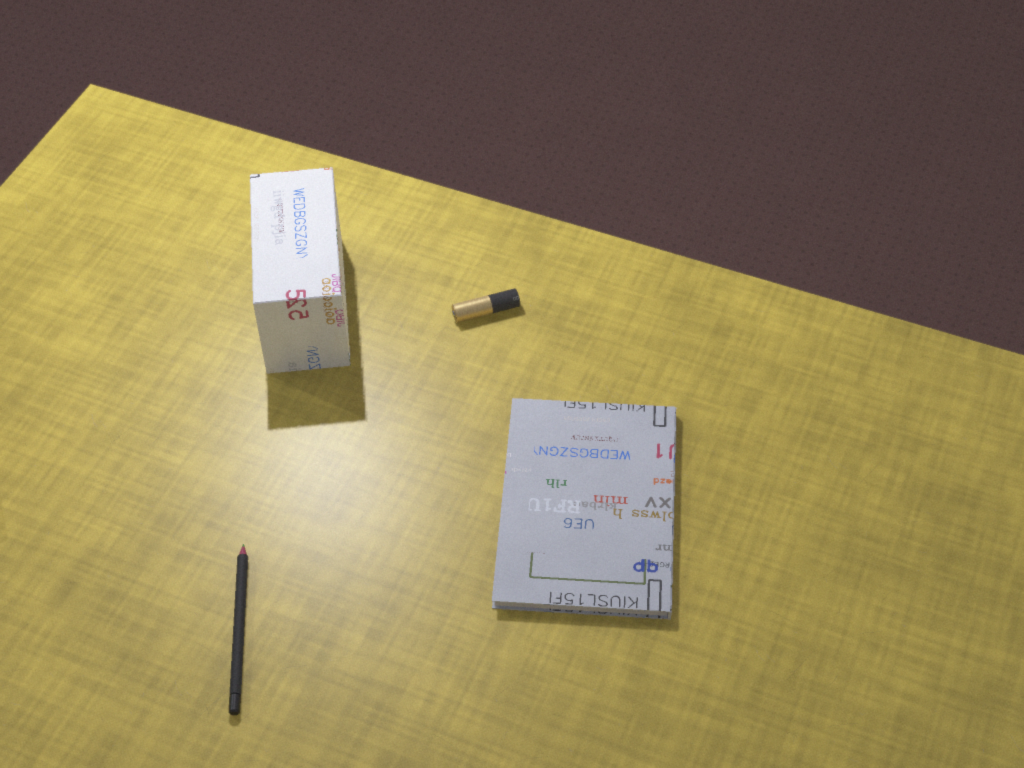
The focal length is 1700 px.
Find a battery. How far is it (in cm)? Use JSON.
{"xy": [485, 305], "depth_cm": 126.9}
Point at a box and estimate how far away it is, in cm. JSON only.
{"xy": [298, 271], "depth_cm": 120.5}
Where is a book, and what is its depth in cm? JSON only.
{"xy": [587, 509], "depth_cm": 115.3}
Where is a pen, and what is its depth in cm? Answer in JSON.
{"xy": [238, 633], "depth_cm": 109.7}
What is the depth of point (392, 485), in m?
1.180
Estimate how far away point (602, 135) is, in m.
2.502
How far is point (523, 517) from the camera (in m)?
1.150
